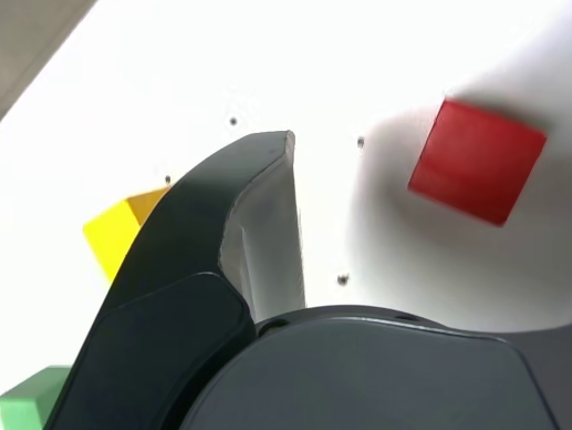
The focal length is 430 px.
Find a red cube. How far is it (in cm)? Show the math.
Position in the image: (476, 161)
Opposite edges: (425, 140), (526, 181)
Size in pixels = √((526 − 425)² + (181 − 140)²) = 109 px
Physical size ≈ 4.2 cm
Distance = focal length × physical size / size in pixels = 430 × 4.2 / 109 = 16.6 cm
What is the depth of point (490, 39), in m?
0.195
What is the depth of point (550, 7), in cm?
18.5
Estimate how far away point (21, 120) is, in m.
0.305
